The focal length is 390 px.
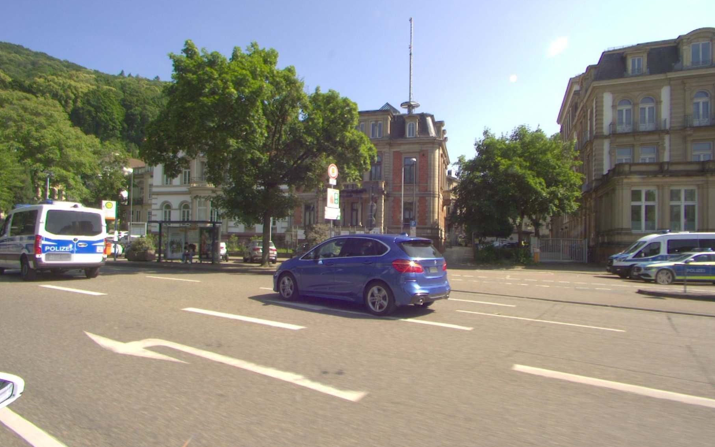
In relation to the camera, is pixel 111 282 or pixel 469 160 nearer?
pixel 111 282

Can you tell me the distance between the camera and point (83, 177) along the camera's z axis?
2515 inches

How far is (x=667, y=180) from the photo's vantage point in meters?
26.0

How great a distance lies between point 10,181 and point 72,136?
1504 cm

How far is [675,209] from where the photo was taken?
102 feet

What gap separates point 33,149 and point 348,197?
149 feet

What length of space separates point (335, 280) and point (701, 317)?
27.3ft

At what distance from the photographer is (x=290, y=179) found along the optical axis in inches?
763

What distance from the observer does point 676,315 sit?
8.84 m

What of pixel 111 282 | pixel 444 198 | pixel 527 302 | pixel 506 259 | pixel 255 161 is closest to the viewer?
pixel 527 302

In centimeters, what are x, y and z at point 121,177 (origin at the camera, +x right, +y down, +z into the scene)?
(-3761, -710, 6280)

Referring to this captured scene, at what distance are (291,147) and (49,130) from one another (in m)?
48.9

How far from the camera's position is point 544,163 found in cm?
2784

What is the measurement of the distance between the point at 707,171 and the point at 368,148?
76.5ft

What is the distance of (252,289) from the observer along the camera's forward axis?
1105cm

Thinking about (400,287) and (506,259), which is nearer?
(400,287)

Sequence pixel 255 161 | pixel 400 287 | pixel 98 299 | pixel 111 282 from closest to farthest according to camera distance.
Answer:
pixel 400 287
pixel 98 299
pixel 111 282
pixel 255 161

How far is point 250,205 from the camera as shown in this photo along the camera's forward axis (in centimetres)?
1898

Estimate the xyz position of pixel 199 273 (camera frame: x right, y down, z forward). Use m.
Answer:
(-6.45, 1.97, 15.89)

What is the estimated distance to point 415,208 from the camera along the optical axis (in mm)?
36616

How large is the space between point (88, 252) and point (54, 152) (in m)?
51.8

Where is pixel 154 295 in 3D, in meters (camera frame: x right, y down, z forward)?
(-4.89, 1.67, 9.40)

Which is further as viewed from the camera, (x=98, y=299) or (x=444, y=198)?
(x=444, y=198)
